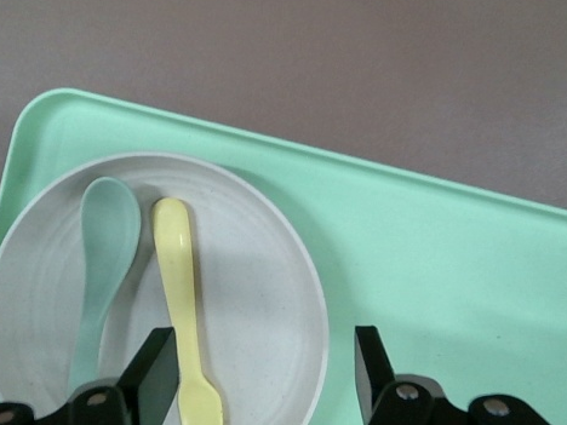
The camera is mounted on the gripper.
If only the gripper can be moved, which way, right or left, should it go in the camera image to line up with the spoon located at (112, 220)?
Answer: Left.
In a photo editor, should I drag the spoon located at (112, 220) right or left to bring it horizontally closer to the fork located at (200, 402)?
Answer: Right.
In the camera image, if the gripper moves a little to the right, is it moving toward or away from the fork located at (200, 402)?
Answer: Away from.
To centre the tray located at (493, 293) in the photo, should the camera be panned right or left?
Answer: Right.
